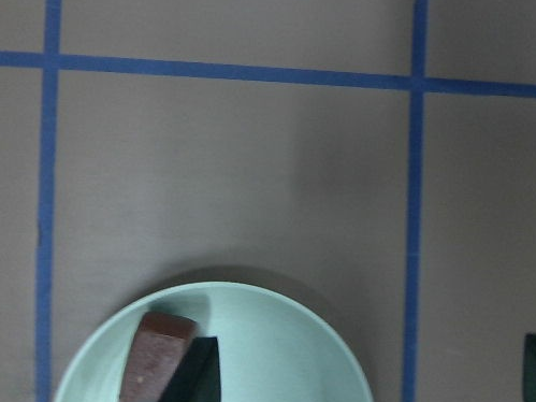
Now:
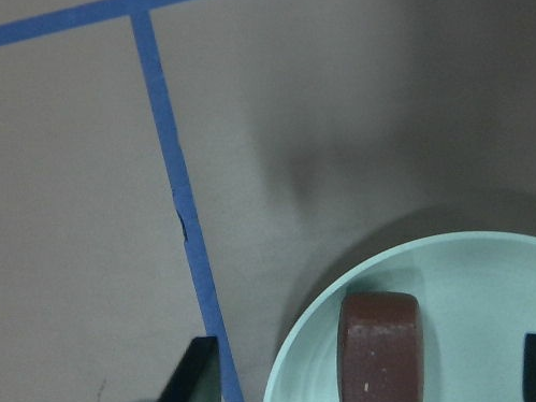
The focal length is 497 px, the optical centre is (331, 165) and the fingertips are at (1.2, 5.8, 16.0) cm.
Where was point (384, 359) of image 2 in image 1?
[157, 362]
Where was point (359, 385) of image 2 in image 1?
[135, 377]
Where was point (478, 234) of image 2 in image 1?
[255, 288]
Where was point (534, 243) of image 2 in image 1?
[291, 304]
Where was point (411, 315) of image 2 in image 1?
[186, 334]
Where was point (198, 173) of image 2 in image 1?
[62, 197]
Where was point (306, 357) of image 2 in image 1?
[108, 354]
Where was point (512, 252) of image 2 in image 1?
[277, 306]
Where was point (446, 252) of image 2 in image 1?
[231, 295]
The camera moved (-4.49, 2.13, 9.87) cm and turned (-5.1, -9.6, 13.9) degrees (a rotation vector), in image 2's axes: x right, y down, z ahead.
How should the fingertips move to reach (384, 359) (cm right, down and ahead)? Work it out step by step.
In image 1: (157, 362)
Lens distortion: small
With the camera's turn undone = (157, 362) rotated by (5.1, 9.6, -13.9) degrees = (292, 331)
Parallax in x = 292 − 384 = -92 px
Pixels from centre = 292 − 331 = -39 px
Depth = (focal length × move right − pixels from centre × move ahead) / parallax = (497 × (-4.49) − (-39) × 9.87) / (-92) = (-2231.53 − (-384.93)) / (-92) = -1846.6 / (-92) = 20.1 cm
Right of the camera = (x − centre x) × depth / focal length = (384 − 331) × 20.1 / 497 = 2.1 cm
Down from the camera = (y − centre y) × depth / focal length = (359 − 165) × 20.1 / 497 = 7.8 cm
From the fingertips = (right, down, depth) − fingertips = (2.1, 7.8, 20.1) − (1.2, 5.8, 16.0) = (0.9, 2.0, 4.1) cm
Between the fingers? no
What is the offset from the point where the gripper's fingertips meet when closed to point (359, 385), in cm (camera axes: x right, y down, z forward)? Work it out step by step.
In image 1: (135, 377)
Lens distortion: small
With the camera's turn undone = (135, 377) rotated by (5.1, 9.6, -13.9) degrees = (277, 347)
Parallax in x = 277 − 359 = -82 px
Pixels from centre = 277 − 331 = -54 px
Depth = (focal length × move right − pixels from centre × move ahead) / parallax = (497 × (-4.49) − (-54) × 9.87) / (-82) = (-2231.53 − (-532.98)) / (-82) = -1698.55 / (-82) = 20.7 cm
Right of the camera = (x − centre x) × depth / focal length = (359 − 331) × 20.7 / 497 = 1.2 cm
Down from the camera = (y − centre y) × depth / focal length = (385 − 165) × 20.7 / 497 = 9.2 cm
From the fingertips = (right, down, depth) − fingertips = (1.2, 9.2, 20.7) − (1.2, 5.8, 16.0) = (0.0, 3.4, 4.7) cm
Between the fingers? no
